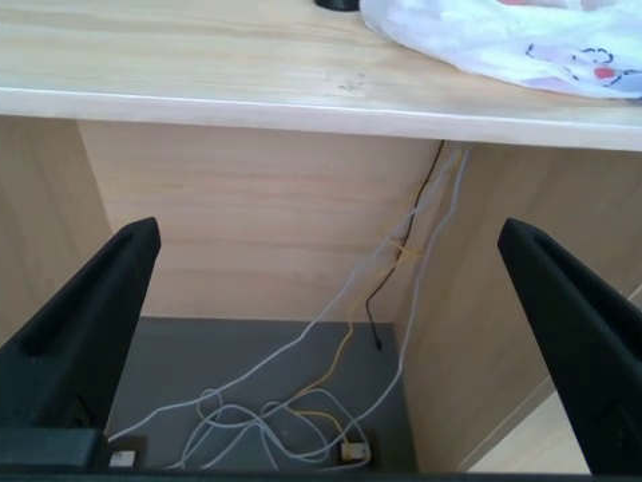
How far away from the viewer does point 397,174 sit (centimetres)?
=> 90.5 centimetres
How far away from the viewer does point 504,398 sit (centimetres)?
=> 69.3 centimetres
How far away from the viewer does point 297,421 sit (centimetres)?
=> 105.9 centimetres
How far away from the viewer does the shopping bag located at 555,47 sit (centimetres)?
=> 30.2 centimetres
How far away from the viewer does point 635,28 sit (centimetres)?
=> 31.0 centimetres
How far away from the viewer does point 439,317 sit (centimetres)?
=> 93.4 centimetres
